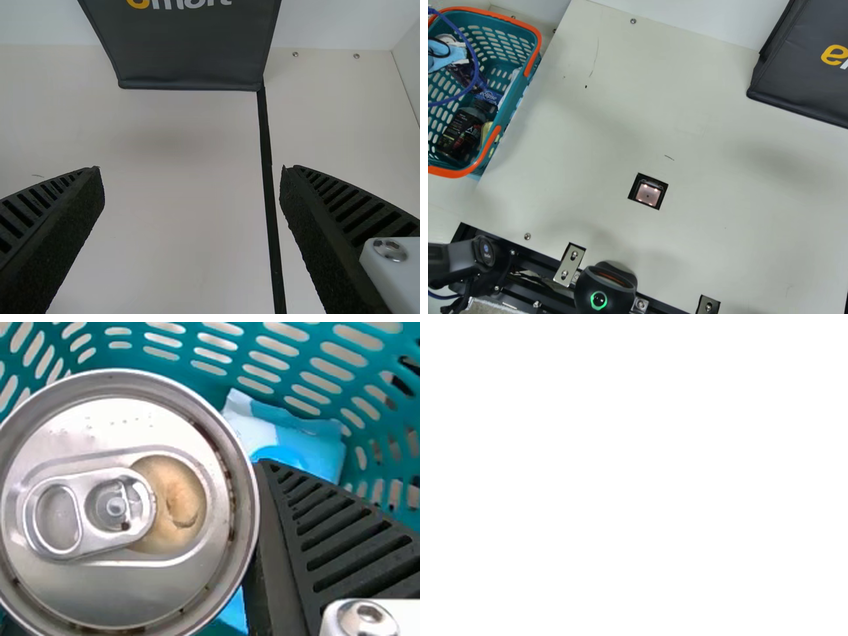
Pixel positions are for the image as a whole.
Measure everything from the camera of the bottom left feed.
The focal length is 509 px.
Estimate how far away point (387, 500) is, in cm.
28.5
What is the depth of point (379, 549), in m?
0.086
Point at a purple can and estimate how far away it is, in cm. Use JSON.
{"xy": [50, 432], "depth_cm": 10.7}
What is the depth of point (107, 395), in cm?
10.9
